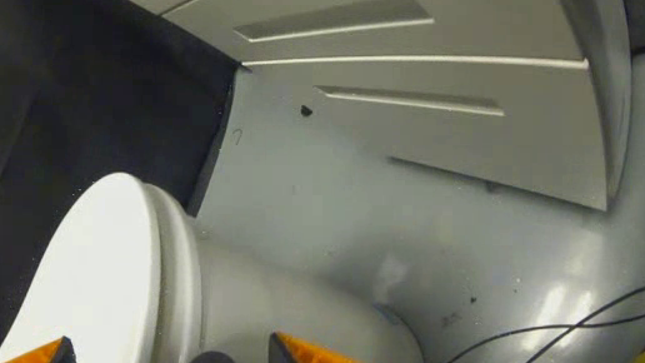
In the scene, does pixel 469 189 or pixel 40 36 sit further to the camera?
pixel 40 36

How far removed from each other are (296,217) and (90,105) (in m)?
0.649

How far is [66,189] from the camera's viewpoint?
2.959ft

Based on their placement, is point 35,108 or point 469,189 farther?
point 35,108

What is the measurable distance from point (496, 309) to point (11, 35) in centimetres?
121.3

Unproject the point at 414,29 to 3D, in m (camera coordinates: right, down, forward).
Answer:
(0.069, -0.112, 0.257)

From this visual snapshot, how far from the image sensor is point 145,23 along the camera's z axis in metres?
1.010

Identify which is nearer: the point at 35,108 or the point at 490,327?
the point at 490,327

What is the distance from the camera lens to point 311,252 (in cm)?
73.8

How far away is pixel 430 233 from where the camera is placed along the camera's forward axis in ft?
2.008

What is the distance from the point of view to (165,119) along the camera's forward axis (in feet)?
3.625

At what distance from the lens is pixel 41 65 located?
827 mm

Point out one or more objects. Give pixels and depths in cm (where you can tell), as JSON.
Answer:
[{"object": "grey floor", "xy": [428, 229], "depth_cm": 61.7}, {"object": "white toilet", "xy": [261, 289]}]

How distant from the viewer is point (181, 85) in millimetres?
1141

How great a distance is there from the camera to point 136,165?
1048mm

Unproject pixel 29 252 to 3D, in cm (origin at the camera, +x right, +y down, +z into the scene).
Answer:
(-72.4, 22.1, 83.1)

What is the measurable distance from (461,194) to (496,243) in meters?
0.104

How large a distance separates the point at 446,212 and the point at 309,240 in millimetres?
269
